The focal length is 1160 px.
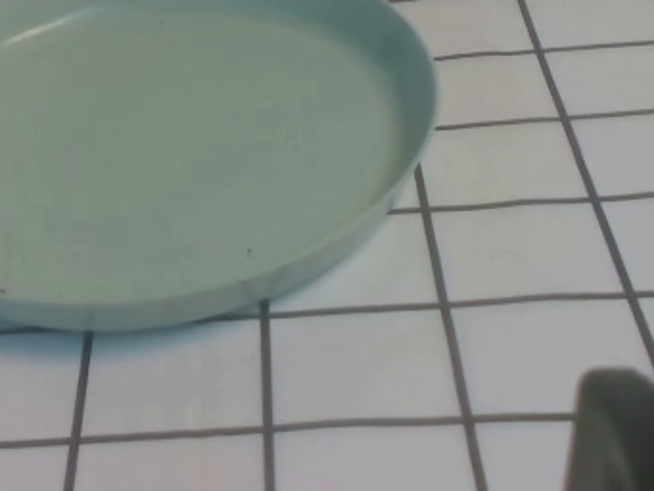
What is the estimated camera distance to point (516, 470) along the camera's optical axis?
11.00 inches

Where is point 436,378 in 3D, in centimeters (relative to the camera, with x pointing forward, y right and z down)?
(30.2, 2.8, 3.4)

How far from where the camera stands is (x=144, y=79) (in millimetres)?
408

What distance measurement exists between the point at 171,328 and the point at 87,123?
0.10 metres

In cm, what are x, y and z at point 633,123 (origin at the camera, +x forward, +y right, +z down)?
(38.3, 9.7, -3.9)

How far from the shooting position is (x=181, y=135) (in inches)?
15.00

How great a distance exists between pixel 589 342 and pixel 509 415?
0.111 feet

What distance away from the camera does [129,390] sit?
30.1cm

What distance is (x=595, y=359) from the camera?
30.6cm

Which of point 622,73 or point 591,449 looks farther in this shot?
point 622,73

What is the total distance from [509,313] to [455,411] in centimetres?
3.8

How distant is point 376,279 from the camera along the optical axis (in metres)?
0.33

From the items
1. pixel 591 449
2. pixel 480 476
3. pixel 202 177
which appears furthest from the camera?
pixel 202 177

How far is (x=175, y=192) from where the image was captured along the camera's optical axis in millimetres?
359

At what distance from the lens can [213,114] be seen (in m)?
0.39

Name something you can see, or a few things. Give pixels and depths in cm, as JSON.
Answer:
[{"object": "pale blue-green plate", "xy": [131, 133], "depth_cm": 38.3}]

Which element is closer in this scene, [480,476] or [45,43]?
[480,476]

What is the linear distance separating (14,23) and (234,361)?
0.19m
